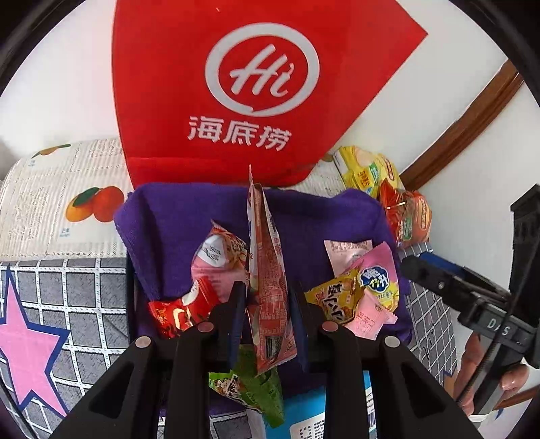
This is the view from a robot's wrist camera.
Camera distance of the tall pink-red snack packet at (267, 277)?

I'd say 11.1 centimetres.

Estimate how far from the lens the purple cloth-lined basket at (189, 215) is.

The camera is 19.6 centimetres from the purple cloth-lined basket at (189, 215).

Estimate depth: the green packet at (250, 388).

That's 10.1 centimetres.

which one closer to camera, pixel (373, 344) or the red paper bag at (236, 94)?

Pixel (373, 344) sits closer.

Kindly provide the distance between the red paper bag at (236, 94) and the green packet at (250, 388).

They're about 20.4 centimetres apart.

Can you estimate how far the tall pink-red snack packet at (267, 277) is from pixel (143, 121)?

That's roughly 15.7 centimetres.

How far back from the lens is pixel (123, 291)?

About 15.6 centimetres from the camera.

